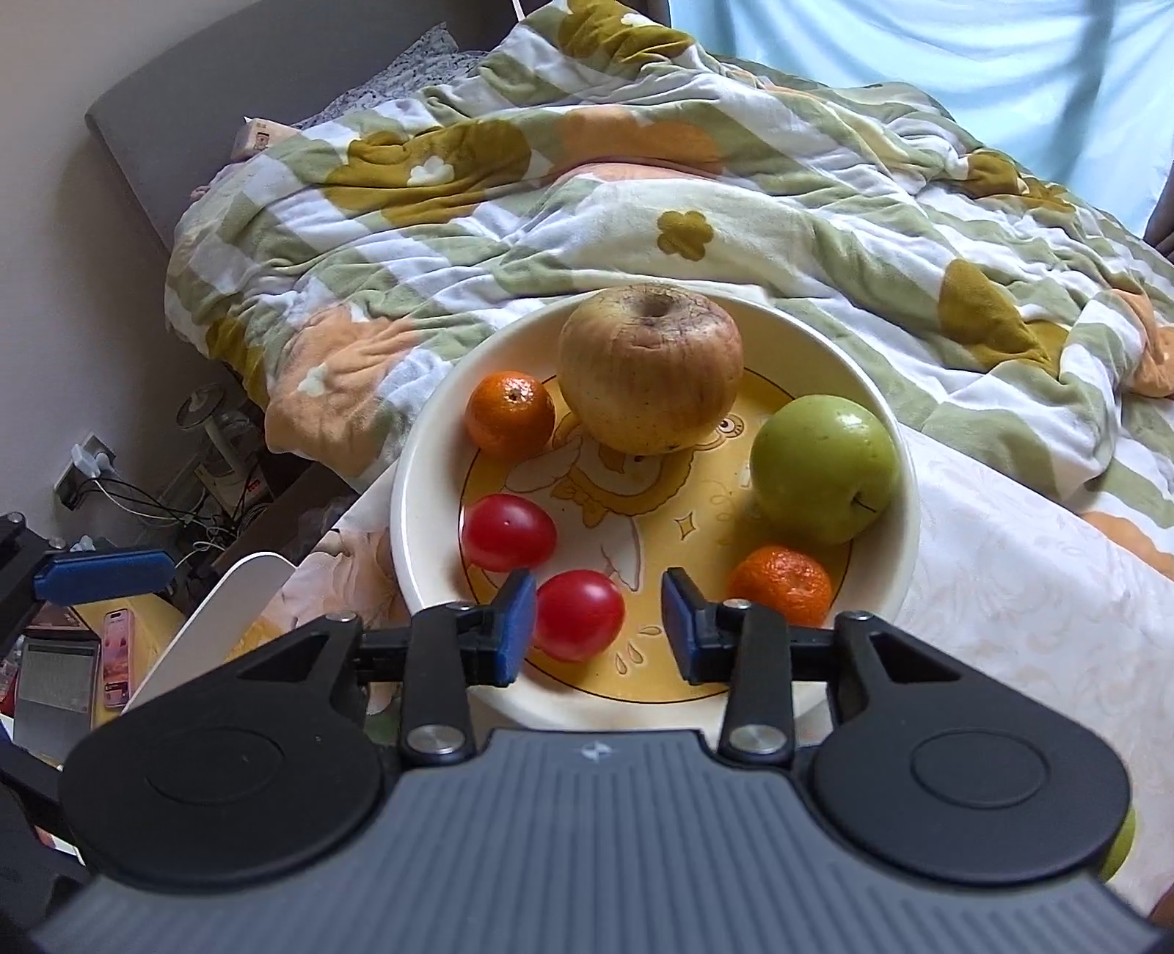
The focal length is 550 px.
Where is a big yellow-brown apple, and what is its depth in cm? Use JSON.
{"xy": [650, 367], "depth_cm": 18.0}
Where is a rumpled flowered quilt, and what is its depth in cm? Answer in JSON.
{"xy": [514, 220], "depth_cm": 68.6}
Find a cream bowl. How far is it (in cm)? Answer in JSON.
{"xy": [412, 499], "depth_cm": 19.8}
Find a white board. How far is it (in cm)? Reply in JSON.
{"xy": [213, 617], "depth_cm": 17.7}
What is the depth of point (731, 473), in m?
0.218
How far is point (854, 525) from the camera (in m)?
0.171
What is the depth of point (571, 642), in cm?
16.7
